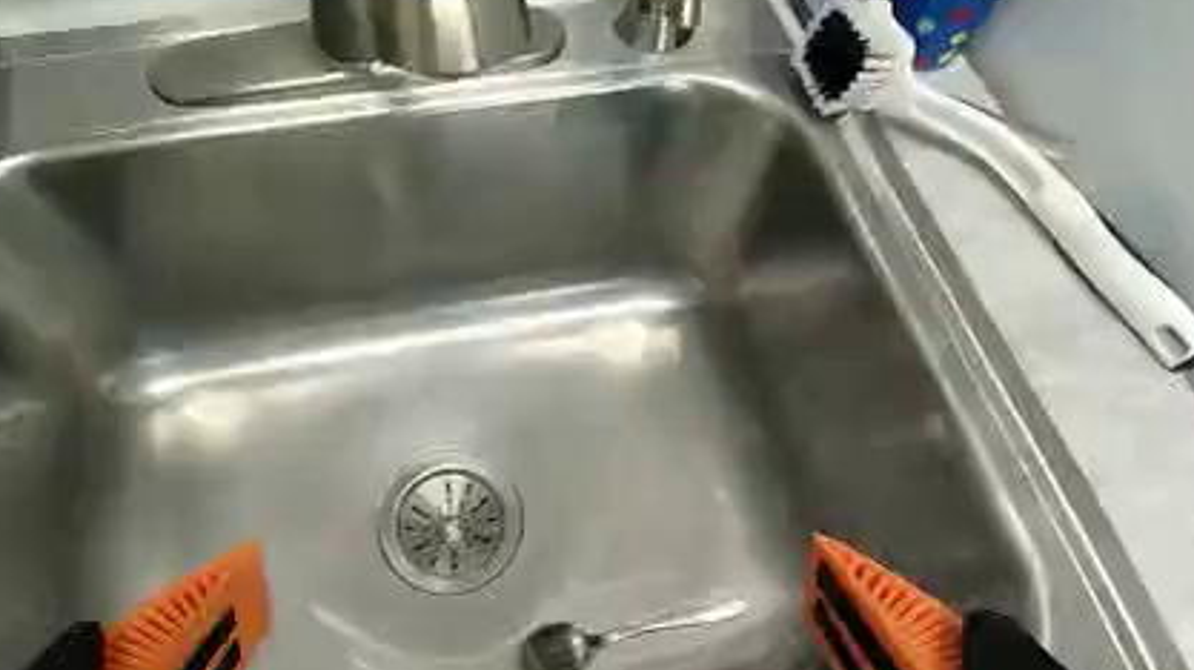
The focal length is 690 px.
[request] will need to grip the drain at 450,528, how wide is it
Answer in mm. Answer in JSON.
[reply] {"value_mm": 108}
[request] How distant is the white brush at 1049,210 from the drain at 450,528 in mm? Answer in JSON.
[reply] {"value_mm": 443}
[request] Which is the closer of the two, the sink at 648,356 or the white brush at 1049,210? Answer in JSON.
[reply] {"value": "white brush"}
